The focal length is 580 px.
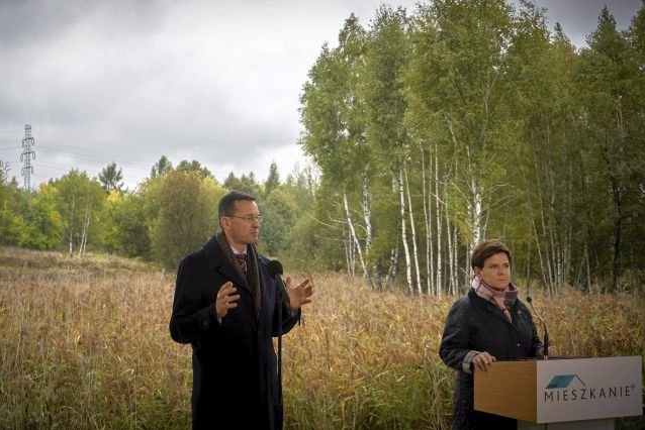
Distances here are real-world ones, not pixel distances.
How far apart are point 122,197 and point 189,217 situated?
36.6 metres

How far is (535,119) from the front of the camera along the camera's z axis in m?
17.5

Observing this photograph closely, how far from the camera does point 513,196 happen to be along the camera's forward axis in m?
16.1

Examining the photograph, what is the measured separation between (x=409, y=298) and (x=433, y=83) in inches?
237

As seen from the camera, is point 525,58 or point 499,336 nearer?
point 499,336

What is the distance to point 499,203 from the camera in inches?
698

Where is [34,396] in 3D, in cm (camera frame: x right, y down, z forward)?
(-251, 158, 507)

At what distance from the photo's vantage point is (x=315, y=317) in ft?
24.3

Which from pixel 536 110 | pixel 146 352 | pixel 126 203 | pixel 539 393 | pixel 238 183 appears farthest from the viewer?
pixel 238 183

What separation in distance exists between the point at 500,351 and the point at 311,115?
1726 centimetres

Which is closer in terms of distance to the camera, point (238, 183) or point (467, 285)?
point (467, 285)

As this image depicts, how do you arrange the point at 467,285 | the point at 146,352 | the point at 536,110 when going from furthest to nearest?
the point at 536,110, the point at 467,285, the point at 146,352

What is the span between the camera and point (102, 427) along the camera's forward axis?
4690 millimetres

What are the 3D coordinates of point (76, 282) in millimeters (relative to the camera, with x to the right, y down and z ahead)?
(-5054, 1380, 11928)

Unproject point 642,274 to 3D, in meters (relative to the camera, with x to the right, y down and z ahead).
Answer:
(8.86, 1.64, 16.09)

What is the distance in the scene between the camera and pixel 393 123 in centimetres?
1696

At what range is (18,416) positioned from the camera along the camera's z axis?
15.5 feet

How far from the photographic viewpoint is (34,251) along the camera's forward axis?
39.0 meters

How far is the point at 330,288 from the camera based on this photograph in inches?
460

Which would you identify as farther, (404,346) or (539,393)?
(404,346)

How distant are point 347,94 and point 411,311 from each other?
12.9 m

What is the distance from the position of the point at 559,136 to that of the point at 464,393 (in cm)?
1609

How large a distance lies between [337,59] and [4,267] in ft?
42.6
